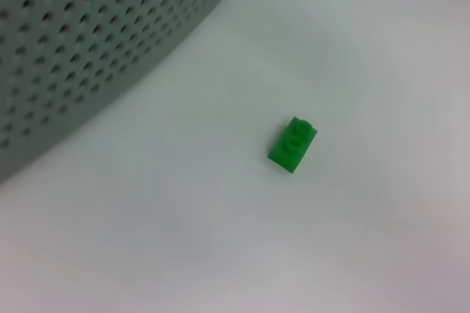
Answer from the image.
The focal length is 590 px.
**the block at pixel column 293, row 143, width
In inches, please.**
0.6

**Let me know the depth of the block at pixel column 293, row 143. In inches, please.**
12.6

